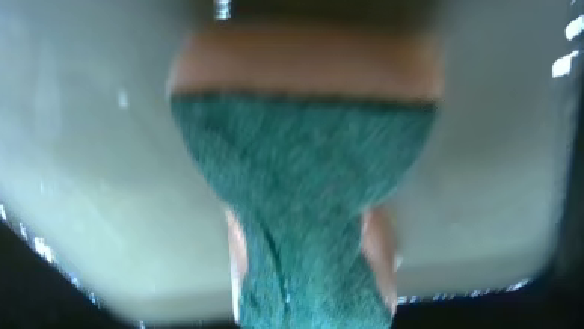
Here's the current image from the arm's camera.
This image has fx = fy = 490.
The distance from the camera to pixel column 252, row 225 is 11.4 cm.
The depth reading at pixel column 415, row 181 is 14.1 cm.
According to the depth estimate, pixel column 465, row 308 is 17.5 cm from the camera.
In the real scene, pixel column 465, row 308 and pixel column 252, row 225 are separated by 10.3 cm, point to point.
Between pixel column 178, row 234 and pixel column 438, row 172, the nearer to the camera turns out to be pixel column 438, row 172.
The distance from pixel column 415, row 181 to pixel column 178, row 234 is 8.0 cm.
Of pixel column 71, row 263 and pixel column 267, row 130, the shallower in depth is pixel column 267, row 130.
